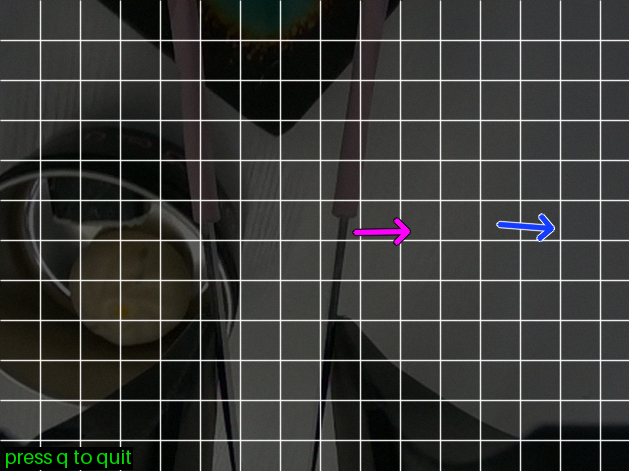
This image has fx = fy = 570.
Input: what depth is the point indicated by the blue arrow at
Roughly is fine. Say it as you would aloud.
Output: two hundred ninety-three millimetres
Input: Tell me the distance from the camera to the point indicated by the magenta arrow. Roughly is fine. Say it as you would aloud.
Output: two hundred ninety millimetres
